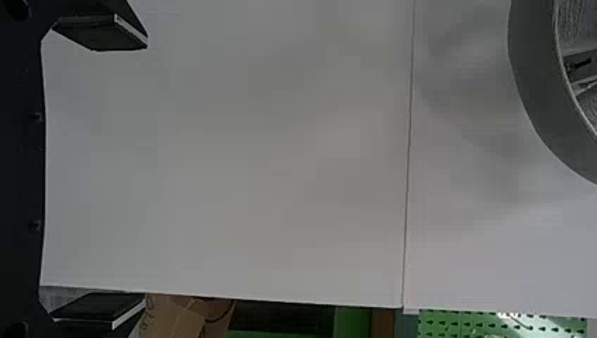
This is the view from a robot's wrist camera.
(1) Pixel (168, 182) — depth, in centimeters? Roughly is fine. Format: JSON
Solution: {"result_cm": 38}
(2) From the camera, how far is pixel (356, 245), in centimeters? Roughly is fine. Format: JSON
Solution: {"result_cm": 36}
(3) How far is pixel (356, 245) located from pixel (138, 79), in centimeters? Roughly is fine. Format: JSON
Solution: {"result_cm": 34}
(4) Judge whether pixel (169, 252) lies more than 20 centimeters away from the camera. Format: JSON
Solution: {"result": true}
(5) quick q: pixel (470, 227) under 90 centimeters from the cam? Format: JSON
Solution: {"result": true}
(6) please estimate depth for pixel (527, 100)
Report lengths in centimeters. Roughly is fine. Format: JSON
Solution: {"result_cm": 26}
